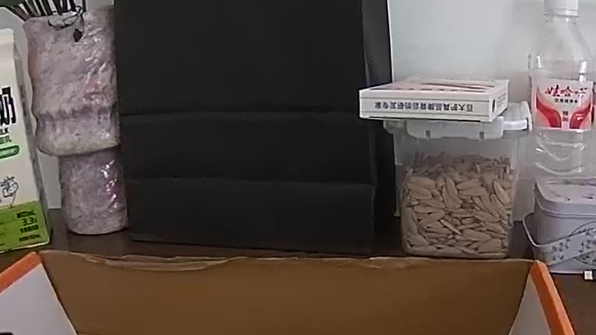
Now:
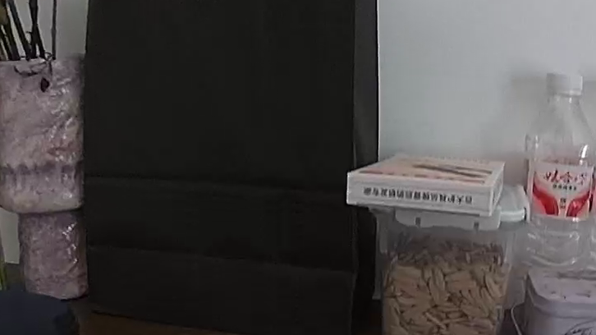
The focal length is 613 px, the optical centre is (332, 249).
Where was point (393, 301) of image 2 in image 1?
[410, 210]
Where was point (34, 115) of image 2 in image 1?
[69, 64]
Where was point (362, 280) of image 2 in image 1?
[381, 193]
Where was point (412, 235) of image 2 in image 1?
[427, 152]
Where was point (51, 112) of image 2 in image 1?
[85, 60]
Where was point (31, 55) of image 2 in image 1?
[63, 10]
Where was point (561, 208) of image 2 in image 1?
[563, 120]
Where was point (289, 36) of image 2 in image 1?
out of view
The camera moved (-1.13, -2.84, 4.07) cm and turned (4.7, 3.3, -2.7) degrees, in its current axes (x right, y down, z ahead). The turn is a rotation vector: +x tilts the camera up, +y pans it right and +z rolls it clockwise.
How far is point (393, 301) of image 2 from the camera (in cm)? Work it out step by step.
In image 1: (410, 210)
Lens distortion: small
Without the rotation = (410, 210) rotated by (-4.7, -3.3, 2.7) degrees = (375, 263)
Shift in y = 263 - 301 = -38 px
Pixels from centre = 263 - 249 = 14 px
Depth = (focal length * move down - pixels from centre * move ahead) / shift = (613 * (-2.84) - 14 * 4.07) / (-38) = (-1740.92 - 56.98) / (-38) = -1797.9 / (-38) = 47.3 cm
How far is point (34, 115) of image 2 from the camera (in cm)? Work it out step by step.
In image 1: (69, 64)
Lens distortion: too large to triangulate
Depth: about 50.2 cm
